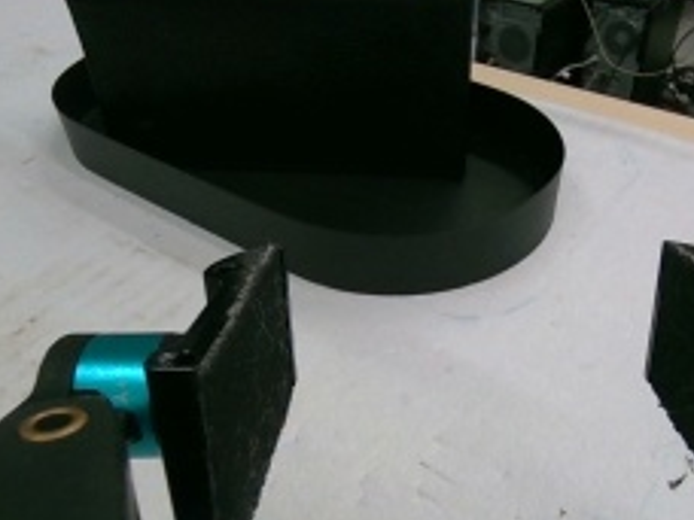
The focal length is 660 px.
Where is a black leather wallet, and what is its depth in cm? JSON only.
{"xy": [269, 68], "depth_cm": 31.1}
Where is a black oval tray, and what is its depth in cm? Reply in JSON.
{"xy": [409, 247], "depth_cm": 25.6}
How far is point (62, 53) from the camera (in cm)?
47.8
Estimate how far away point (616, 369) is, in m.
0.242
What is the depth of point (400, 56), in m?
0.302
